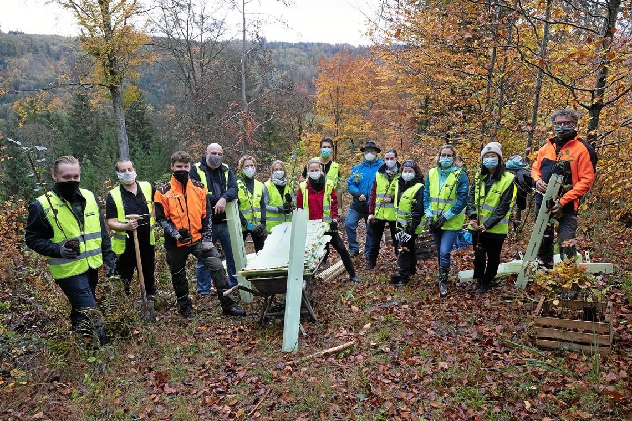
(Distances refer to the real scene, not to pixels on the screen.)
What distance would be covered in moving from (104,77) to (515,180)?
53.7 ft

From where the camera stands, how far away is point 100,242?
4418 millimetres

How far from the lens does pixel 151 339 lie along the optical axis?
4.73 meters

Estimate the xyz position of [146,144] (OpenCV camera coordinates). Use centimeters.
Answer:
(-1490, -576, 3281)

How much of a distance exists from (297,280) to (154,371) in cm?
192

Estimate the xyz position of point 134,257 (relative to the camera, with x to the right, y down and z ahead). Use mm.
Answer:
(-2656, 687, 5488)

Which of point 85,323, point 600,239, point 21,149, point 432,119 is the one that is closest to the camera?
point 21,149

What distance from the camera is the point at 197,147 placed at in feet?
59.3

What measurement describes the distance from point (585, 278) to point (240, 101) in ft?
45.6

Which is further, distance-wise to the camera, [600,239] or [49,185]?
[600,239]

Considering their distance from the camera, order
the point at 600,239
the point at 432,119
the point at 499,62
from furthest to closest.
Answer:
the point at 432,119, the point at 499,62, the point at 600,239

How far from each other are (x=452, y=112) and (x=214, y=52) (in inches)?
771

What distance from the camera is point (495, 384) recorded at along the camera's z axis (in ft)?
11.9

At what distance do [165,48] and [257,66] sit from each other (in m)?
10.4

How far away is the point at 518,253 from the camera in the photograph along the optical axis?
6992 mm

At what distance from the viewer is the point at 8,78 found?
14.2 meters

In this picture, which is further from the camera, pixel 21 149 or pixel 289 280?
pixel 289 280

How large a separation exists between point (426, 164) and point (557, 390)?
47.6 feet

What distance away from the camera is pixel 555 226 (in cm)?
476

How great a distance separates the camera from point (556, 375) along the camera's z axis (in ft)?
11.8

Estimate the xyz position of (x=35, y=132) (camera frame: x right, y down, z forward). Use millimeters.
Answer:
(-24534, -6819, 32750)

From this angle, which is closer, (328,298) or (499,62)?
(328,298)

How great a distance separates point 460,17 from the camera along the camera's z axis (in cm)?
655
